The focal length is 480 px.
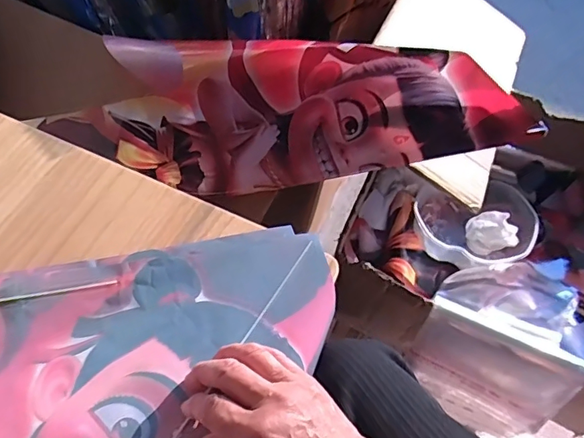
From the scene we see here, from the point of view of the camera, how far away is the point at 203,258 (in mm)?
409

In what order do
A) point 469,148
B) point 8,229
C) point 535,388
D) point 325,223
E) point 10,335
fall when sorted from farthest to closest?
point 325,223
point 469,148
point 535,388
point 8,229
point 10,335

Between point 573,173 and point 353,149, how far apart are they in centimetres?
42.7

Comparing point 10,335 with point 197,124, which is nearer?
point 10,335

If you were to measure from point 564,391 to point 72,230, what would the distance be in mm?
487

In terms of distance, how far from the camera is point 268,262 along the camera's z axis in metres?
0.417

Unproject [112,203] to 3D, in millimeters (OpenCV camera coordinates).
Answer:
(-165, -14, 434)

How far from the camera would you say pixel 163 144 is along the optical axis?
1.613ft

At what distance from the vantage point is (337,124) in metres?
0.532

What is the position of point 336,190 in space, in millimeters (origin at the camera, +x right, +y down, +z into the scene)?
(92, -60, 1023)

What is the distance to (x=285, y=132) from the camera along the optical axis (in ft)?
1.703

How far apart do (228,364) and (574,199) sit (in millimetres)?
656

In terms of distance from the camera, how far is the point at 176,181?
1.587 ft

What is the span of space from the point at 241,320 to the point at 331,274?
0.290 ft

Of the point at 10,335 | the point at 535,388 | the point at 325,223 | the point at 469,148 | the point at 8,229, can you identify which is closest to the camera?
the point at 10,335

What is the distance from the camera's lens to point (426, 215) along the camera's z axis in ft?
2.420

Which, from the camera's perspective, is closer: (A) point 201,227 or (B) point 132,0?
(A) point 201,227

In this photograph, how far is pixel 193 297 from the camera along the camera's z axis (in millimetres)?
389

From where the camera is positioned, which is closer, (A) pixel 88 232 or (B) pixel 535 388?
(A) pixel 88 232

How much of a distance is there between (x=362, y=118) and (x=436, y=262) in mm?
263

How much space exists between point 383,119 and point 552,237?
1.202ft

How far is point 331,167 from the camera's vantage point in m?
0.519

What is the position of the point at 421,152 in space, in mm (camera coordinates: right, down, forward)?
(140, -73, 539)
